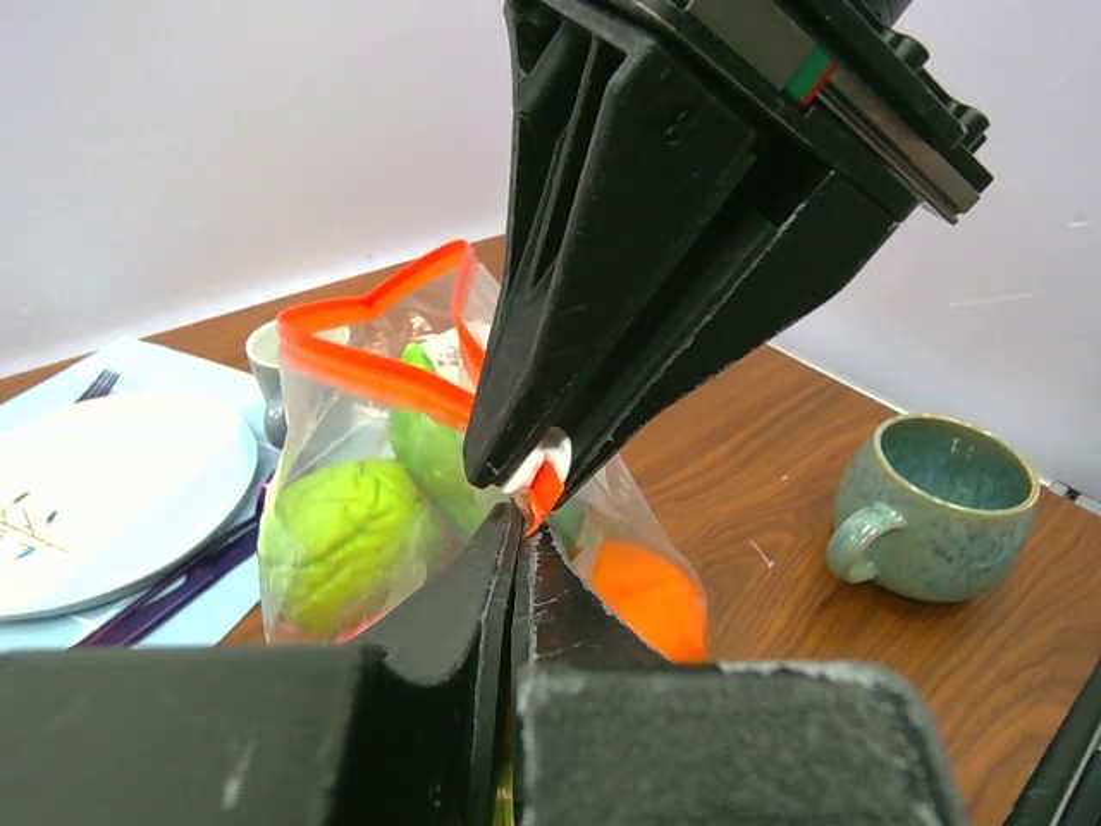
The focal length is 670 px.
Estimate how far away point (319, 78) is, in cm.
62.8
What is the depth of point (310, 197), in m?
0.68
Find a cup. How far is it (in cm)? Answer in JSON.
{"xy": [934, 508], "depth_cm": 36.6}
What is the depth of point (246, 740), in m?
0.03
